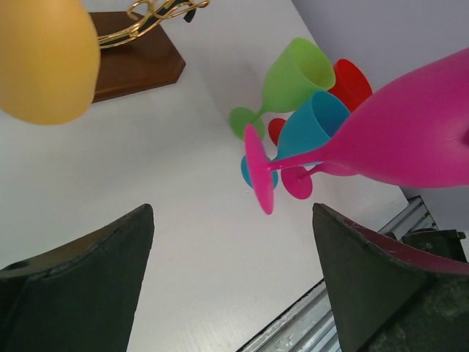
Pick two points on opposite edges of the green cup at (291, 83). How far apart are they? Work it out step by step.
Real span ≈ 18.4 cm
Edge pixels: (238, 137), (323, 52)
Span in the image = √((323 - 238)² + (137 - 52)²) = 120 px
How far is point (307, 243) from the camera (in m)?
0.476
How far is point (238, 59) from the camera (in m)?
0.572
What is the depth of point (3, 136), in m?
0.305
